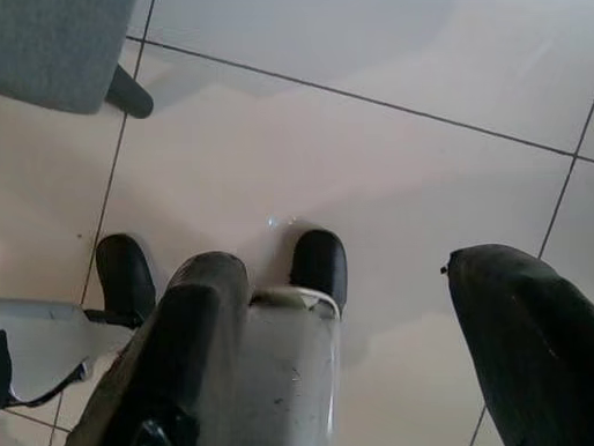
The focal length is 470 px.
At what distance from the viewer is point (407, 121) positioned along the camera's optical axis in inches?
23.54

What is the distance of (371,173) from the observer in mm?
615

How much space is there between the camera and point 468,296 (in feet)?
0.303

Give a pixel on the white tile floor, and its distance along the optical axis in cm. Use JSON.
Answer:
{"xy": [368, 45], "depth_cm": 57.8}

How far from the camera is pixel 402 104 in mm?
591

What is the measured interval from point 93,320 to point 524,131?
55.0 cm

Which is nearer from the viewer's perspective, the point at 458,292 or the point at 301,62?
the point at 458,292

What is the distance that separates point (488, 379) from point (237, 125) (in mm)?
564

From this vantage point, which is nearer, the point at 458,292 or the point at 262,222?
the point at 458,292

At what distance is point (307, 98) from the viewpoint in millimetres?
601

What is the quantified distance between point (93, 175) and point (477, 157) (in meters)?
0.518

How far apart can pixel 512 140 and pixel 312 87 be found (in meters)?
0.260

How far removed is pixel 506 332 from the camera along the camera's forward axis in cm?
7.7

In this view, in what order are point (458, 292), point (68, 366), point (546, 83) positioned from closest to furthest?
1. point (458, 292)
2. point (68, 366)
3. point (546, 83)

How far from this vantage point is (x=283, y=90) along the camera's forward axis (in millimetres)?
601

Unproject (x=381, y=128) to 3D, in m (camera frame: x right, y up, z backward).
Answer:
(0.109, 0.121, -0.603)

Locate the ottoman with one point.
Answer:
(20, 22)

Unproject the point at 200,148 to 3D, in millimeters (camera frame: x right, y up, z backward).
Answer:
(-130, 100, -620)

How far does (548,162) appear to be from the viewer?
59.5cm
